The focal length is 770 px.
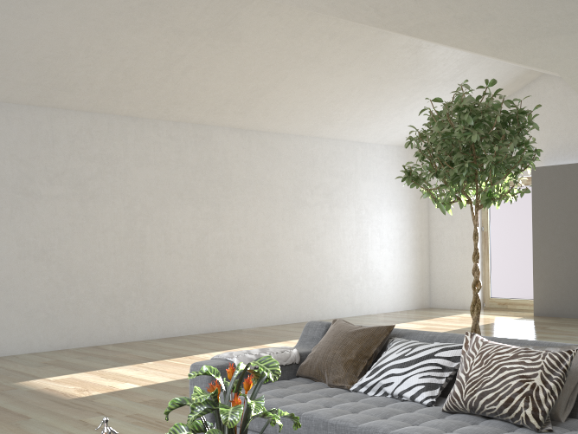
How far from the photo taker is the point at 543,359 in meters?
3.00

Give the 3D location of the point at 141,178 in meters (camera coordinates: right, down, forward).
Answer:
(-1.83, -0.47, 9.75)

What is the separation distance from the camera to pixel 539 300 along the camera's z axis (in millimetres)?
11261

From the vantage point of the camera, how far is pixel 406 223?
12.9 meters

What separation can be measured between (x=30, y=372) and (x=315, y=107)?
532 cm

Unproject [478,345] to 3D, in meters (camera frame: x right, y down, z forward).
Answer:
(0.82, 0.56, 3.26)

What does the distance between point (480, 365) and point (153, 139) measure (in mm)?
7356

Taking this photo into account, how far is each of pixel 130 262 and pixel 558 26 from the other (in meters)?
5.66

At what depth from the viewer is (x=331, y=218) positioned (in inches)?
466

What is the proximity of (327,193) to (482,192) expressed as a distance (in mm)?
7756

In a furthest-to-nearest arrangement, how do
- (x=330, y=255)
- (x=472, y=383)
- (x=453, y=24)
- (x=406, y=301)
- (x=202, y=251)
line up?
1. (x=406, y=301)
2. (x=330, y=255)
3. (x=202, y=251)
4. (x=453, y=24)
5. (x=472, y=383)

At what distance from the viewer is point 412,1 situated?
700 centimetres

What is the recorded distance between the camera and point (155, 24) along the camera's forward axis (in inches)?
317

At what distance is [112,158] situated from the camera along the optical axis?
9.51 m

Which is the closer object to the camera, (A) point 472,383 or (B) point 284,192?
(A) point 472,383

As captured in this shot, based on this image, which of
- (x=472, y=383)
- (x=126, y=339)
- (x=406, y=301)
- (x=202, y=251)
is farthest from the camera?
(x=406, y=301)

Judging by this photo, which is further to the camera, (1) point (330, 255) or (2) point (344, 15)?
(1) point (330, 255)

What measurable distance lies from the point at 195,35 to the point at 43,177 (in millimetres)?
2388

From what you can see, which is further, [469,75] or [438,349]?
[469,75]

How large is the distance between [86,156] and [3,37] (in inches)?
76.6

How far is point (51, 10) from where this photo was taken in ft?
24.5

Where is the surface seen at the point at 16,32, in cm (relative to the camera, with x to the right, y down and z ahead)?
(-259, -175, 764)

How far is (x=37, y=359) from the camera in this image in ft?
27.1
